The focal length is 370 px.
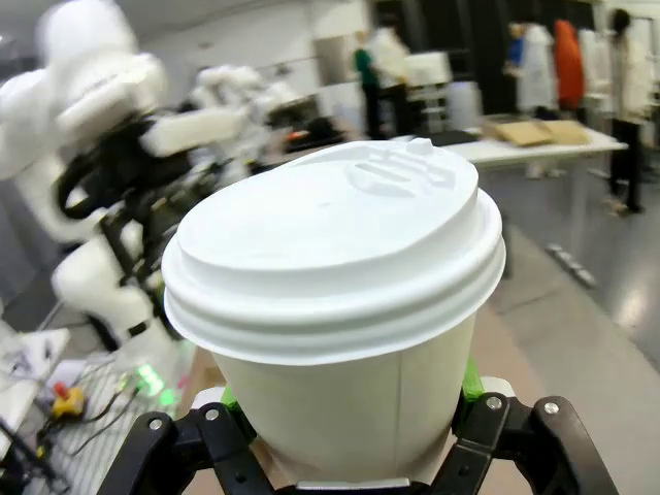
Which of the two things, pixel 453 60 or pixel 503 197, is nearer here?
pixel 503 197

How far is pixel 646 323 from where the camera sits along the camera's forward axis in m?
1.498

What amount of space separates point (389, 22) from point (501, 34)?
302.9 centimetres

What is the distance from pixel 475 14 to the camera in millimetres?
5119

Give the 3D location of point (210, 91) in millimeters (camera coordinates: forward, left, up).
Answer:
(1916, 673, 931)

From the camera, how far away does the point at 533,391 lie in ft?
1.581

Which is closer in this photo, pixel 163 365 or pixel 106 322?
pixel 106 322

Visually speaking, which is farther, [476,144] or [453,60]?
[453,60]

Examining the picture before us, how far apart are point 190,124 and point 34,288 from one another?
372.5cm

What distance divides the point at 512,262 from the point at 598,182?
1.966 metres

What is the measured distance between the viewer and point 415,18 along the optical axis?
208.69 inches

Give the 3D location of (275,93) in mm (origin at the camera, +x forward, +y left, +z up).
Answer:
(2129, 329, 989)

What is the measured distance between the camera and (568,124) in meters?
1.586

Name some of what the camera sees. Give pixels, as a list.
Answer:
- cup [340,259]

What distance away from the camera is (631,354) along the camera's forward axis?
1.377 metres

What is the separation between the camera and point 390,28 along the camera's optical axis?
366.5cm

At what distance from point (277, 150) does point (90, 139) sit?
76.67 inches

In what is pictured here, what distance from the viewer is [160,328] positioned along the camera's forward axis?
2.681 feet
